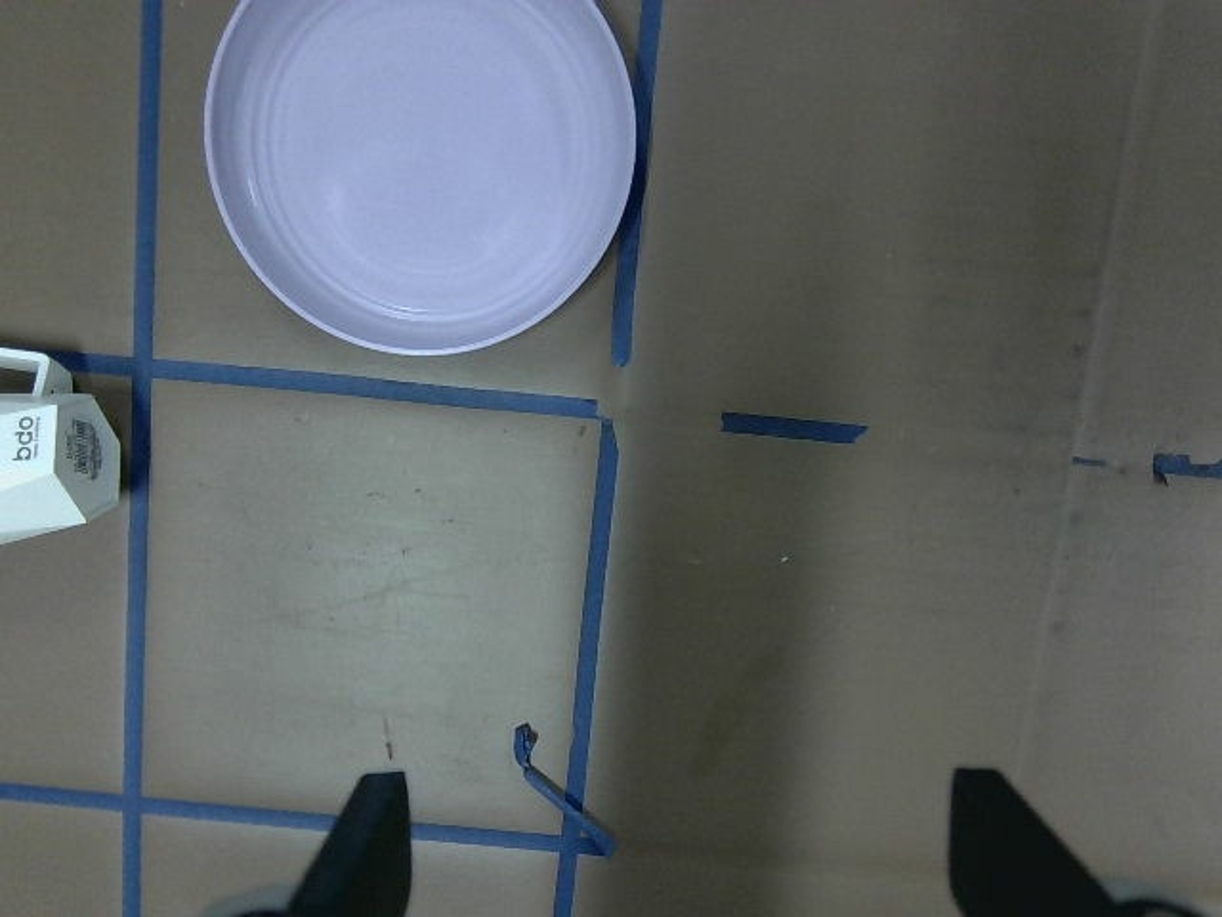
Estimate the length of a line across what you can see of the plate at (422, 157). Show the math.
True size ≈ 19.7 cm
Edges: (210, 177), (631, 177)
Size in the image = 631 - 210 = 421 px
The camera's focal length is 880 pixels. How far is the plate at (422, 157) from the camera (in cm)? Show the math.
Distance = focal length × true size / size in the image = 880 × 19.7 / 421 = 41.2 cm
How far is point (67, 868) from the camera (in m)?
0.490
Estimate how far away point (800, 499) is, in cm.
46.0
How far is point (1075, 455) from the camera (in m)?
0.457
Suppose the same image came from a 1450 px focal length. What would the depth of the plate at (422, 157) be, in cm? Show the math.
Distance = focal length × true size / size in the image = 1450 × 19.7 / 421 = 67.9 cm
